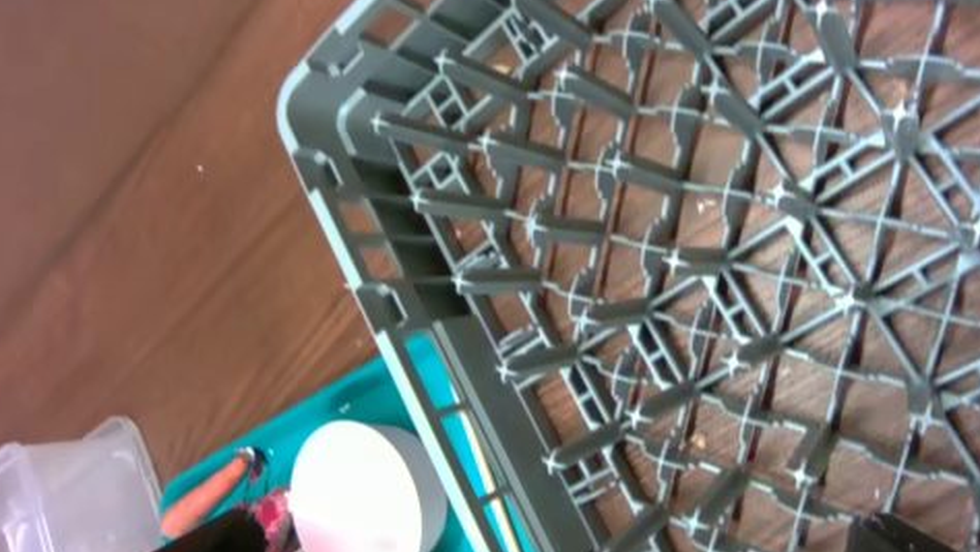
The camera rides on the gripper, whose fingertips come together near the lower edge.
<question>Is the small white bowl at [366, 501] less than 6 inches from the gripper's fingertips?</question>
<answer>no</answer>
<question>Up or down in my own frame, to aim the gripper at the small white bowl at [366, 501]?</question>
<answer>down</answer>
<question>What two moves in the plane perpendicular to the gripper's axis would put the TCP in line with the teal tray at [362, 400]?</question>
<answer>5.9 inches left / 8.3 inches down</answer>
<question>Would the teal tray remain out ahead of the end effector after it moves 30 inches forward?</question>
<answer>no</answer>
